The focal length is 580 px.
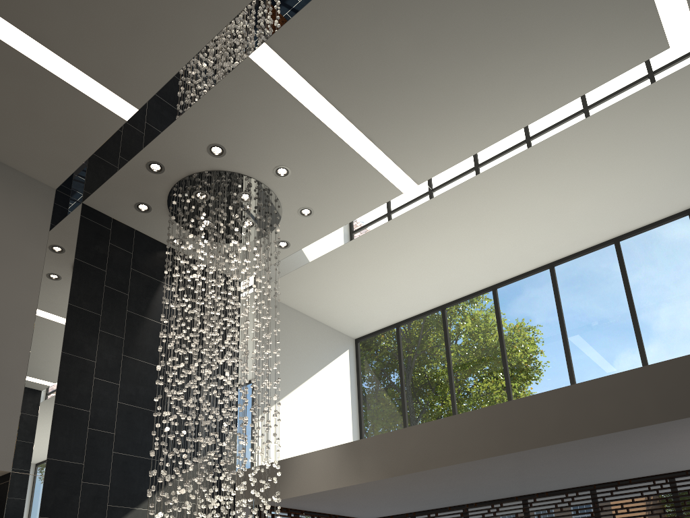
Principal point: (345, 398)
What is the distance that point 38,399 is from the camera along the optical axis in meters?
5.63

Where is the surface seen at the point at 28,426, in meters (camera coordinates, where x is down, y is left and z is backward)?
(0.26, 3.00, -5.50)

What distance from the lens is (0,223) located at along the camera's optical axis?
5.77m

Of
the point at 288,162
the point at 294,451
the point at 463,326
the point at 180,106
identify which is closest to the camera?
the point at 180,106

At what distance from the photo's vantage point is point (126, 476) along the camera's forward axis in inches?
243

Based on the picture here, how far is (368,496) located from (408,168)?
3.80 meters

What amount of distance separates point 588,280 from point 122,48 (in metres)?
6.00

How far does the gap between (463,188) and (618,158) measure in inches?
64.4

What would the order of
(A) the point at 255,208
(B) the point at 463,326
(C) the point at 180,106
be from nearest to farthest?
1. (C) the point at 180,106
2. (A) the point at 255,208
3. (B) the point at 463,326

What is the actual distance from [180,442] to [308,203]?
315cm

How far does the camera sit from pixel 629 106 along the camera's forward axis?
558 centimetres

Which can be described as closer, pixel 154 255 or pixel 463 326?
pixel 154 255

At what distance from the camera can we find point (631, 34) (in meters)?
4.86

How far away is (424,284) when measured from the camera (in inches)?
336

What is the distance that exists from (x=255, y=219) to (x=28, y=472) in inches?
147

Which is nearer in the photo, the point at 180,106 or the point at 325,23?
the point at 325,23

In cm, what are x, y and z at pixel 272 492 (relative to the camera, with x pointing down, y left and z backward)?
(117, 91, -727)

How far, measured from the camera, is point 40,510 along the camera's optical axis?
5.40 m

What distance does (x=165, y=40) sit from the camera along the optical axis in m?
4.75

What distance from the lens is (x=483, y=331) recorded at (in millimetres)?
8571

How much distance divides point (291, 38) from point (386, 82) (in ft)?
3.06

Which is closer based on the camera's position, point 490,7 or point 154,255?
point 490,7

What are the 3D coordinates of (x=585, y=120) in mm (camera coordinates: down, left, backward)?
(-2738, -2366, -5722)
